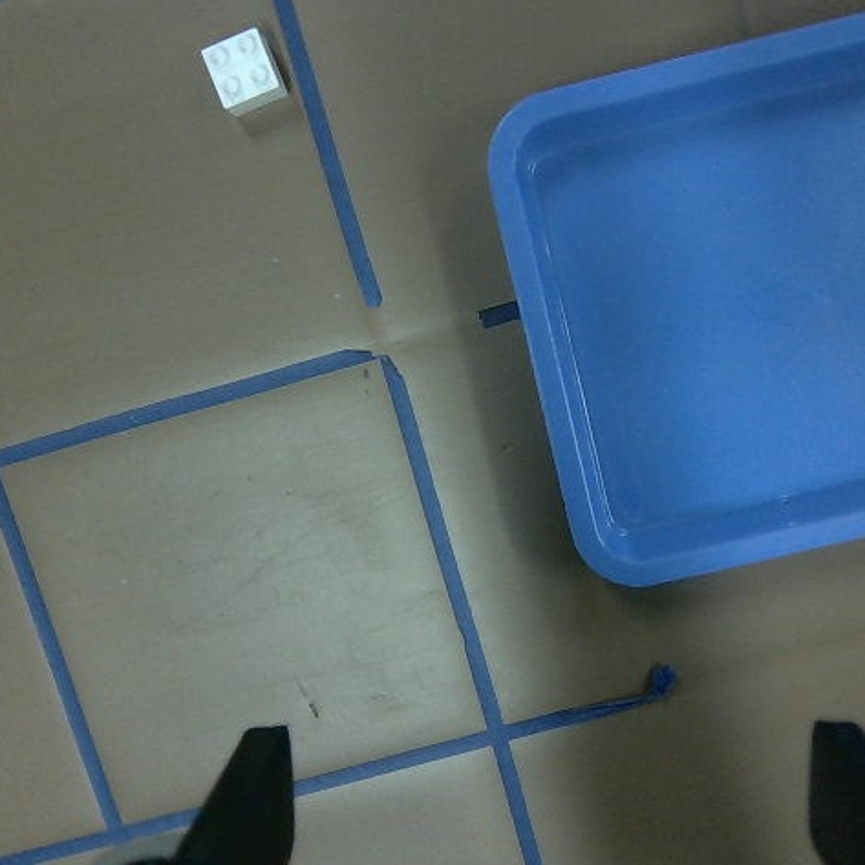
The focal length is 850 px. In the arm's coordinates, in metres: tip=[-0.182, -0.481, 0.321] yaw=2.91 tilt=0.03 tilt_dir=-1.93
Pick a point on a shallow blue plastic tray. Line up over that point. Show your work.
Shallow blue plastic tray: pixel (787, 244)
Going straight down, the gripper lands at: (513, 484)
Gap right in the image ≈ 0.154 m
Gap up in the image ≈ 0.132 m
Image right, in the arm's axes = (cos(yaw), sin(yaw)) = (cos(2.91), sin(2.91)) = (-0.973, 0.230)
Image up, in the arm's axes = (-sin(yaw), cos(yaw)) = (-0.230, -0.973)
Move = gap right × image right + gap up × image up = 0.154 × (-0.973, 0.230) + 0.132 × (-0.230, -0.973) = (-0.180, -0.093) m
Goal = tip + move = (-0.182, -0.481) + (-0.180, -0.093) = (-0.362, -0.574) m
Distance to move = √((-0.180)² + (-0.093)²) = 0.203 m
Lined up to begin with (within 0.02 m)? 0.203 ≥ 0.02, so no
